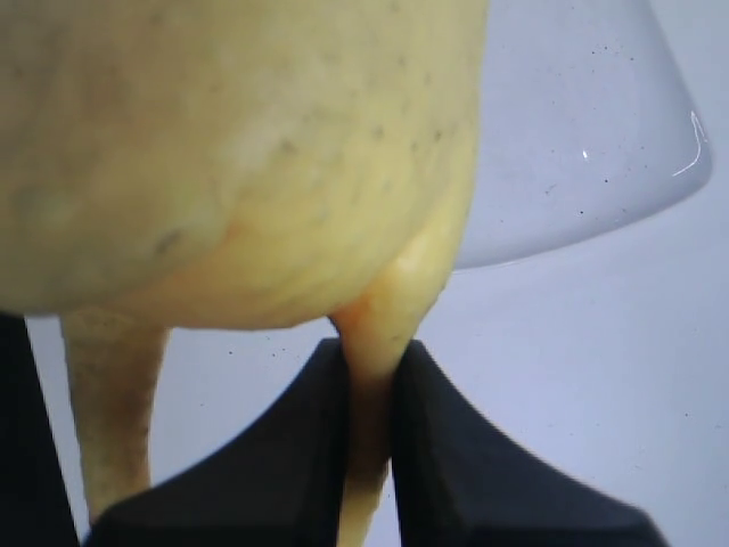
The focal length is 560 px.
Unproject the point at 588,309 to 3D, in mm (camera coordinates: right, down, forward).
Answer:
(158, 42, 396)

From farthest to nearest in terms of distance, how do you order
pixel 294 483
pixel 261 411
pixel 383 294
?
1. pixel 261 411
2. pixel 383 294
3. pixel 294 483

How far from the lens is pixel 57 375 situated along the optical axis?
344mm

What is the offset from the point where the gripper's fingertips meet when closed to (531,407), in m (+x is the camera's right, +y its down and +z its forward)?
(0.113, 0.073, 0.263)

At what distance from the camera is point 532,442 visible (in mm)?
380

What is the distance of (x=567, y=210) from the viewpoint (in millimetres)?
386

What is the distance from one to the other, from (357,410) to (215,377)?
27.8 centimetres

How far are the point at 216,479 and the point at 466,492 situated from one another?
0.028m

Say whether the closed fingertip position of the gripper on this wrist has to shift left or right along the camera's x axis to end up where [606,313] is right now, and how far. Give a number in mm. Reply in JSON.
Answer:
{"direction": "right", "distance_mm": 169}

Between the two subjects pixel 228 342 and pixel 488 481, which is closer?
pixel 488 481

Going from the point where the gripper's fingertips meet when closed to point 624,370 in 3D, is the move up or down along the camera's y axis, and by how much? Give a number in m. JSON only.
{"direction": "down", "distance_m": 0.050}

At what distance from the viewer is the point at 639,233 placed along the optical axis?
404 millimetres

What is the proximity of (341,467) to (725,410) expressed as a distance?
1.281 ft

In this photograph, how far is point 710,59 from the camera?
414mm

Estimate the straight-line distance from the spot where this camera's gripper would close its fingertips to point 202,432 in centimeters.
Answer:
27.4

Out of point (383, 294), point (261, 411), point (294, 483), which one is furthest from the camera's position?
point (261, 411)

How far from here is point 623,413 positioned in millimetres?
387

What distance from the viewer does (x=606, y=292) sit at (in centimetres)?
39.9

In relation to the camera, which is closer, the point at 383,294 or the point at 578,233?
the point at 383,294

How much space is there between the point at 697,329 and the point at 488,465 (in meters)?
0.398

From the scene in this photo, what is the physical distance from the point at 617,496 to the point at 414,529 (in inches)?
14.17

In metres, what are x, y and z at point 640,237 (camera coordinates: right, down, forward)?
(0.198, -0.009, 0.404)

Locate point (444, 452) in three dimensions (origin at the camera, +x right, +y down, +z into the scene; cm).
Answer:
(1.0, 2.6, 7.2)

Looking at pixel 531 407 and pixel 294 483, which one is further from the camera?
pixel 531 407

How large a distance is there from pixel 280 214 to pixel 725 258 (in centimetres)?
43.3

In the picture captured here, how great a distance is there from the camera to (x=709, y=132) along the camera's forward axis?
15.99 inches

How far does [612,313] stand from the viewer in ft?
1.304
